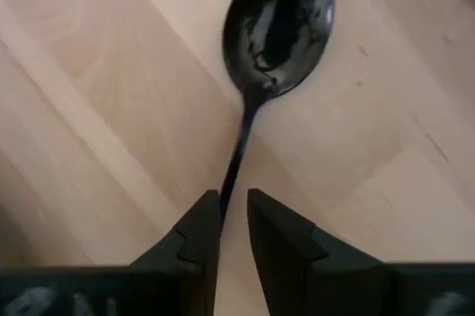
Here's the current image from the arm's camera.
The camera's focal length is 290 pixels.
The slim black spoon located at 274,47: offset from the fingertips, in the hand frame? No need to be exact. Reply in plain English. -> To get to the slim black spoon located at 274,47: 1 in right, 2 in up and 1 in forward.
